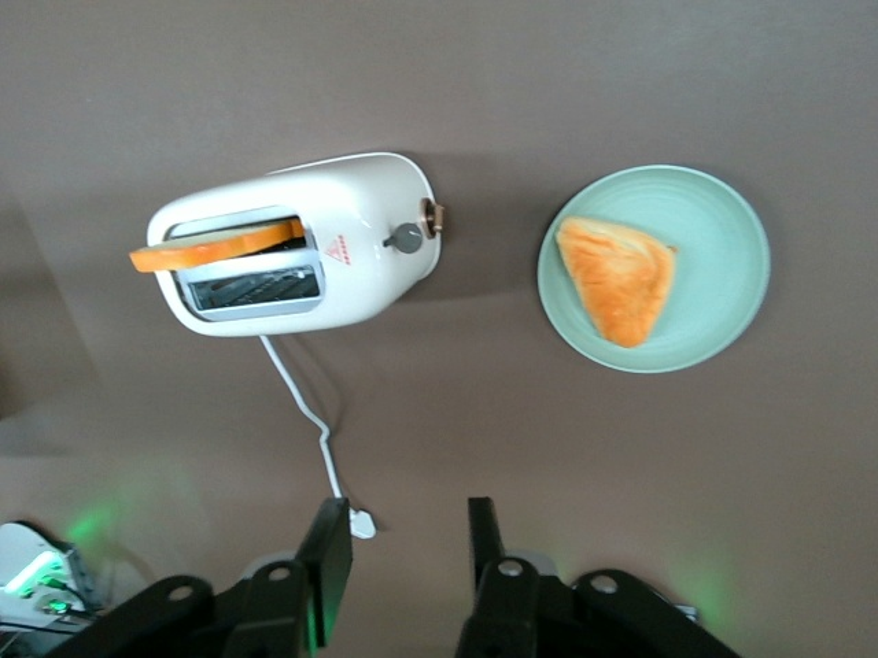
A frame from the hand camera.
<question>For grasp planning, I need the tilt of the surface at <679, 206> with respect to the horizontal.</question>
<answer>roughly 3 degrees</answer>
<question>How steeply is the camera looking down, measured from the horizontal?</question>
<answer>roughly 63 degrees</answer>
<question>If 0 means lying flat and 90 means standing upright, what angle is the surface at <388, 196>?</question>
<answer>roughly 89 degrees</answer>
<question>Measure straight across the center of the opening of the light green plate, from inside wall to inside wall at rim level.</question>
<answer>roughly 191mm</answer>
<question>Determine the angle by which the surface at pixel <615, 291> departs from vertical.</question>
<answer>roughly 78 degrees</answer>
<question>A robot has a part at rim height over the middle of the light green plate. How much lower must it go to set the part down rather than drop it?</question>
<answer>roughly 12mm</answer>
